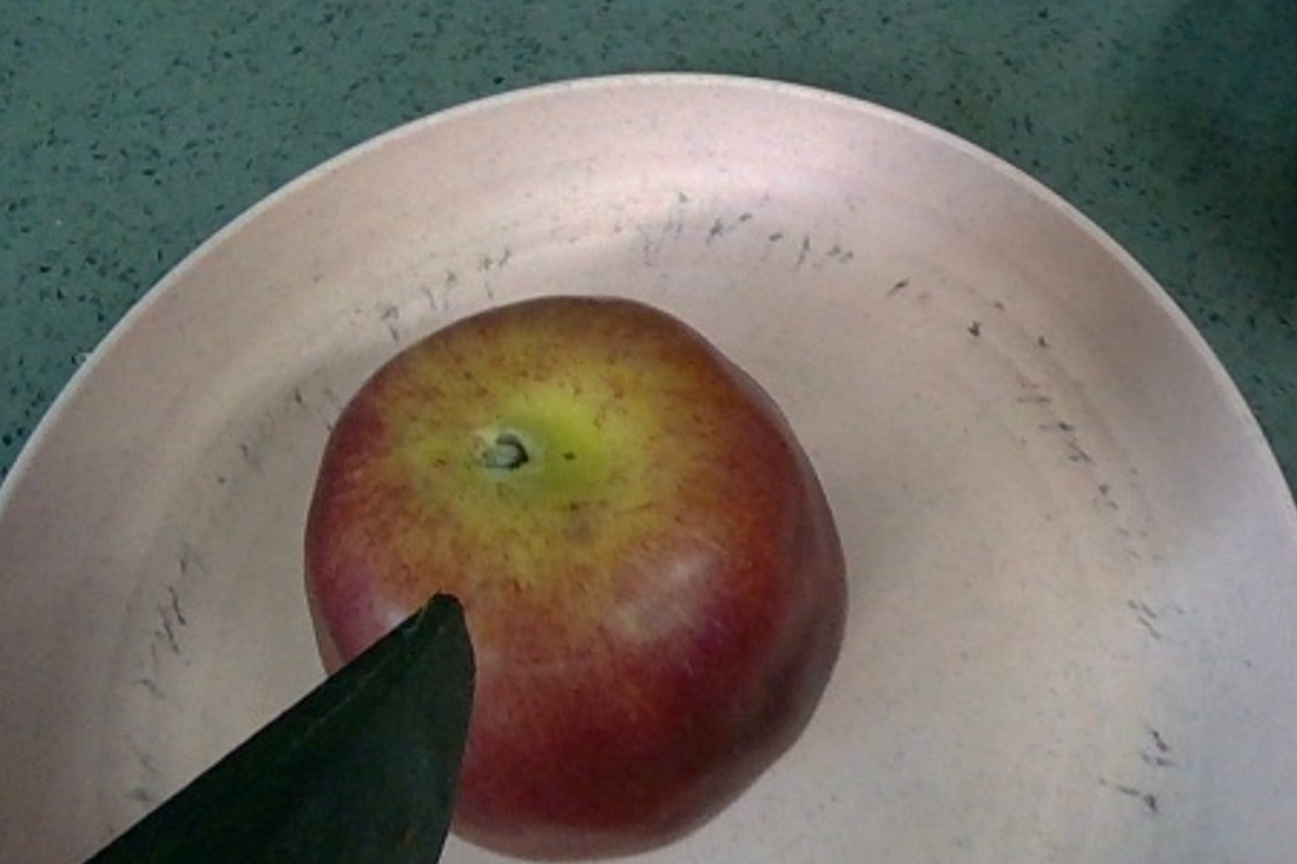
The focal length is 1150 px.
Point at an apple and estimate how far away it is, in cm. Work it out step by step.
Position in the image: (563, 460)
Endpoints: (405, 351), (747, 783)
Size in the image = √((747 − 405)² + (783 − 351)²) = 551 px
Actual size ≈ 7.4 cm
Distance = focal length × actual size ÷ size in the image = 1150 × 7.4 ÷ 551 = 15.4 cm
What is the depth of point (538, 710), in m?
0.134
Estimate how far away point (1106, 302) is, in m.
0.215
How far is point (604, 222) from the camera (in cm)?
23.9
